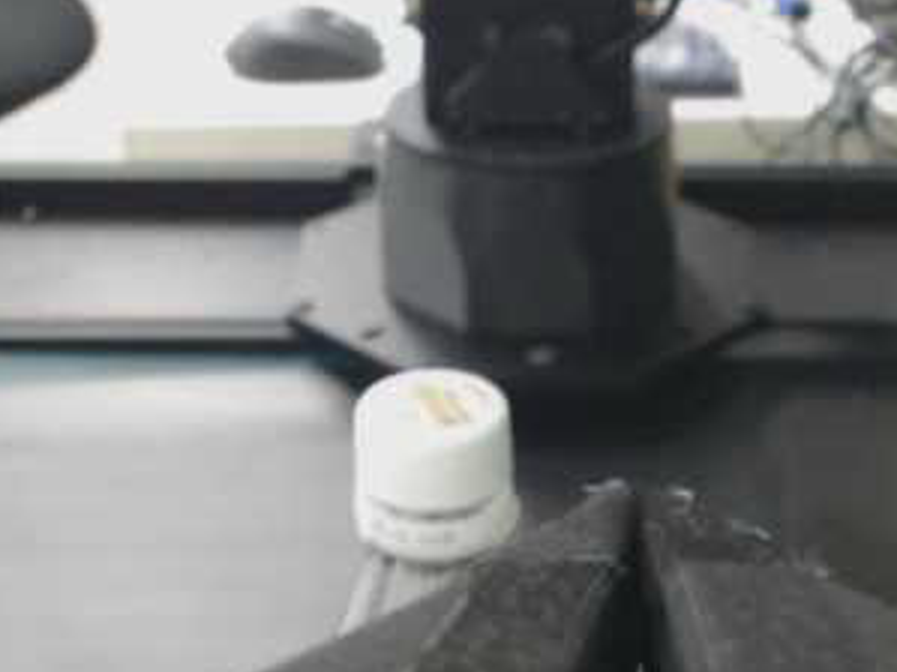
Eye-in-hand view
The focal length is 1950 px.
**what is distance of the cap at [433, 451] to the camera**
38.0cm

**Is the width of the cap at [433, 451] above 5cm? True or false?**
false

